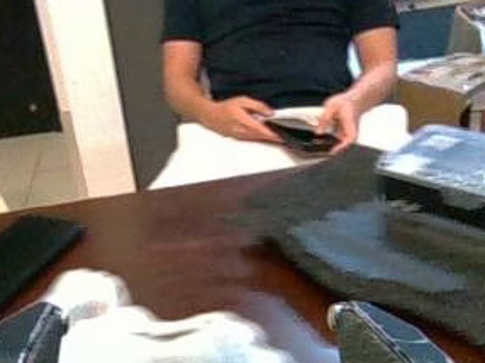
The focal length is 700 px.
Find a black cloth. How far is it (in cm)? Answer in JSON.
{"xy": [275, 4], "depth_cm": 124.7}
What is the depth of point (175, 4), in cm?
132.4
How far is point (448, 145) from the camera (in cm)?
57.7
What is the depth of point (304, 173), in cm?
65.8
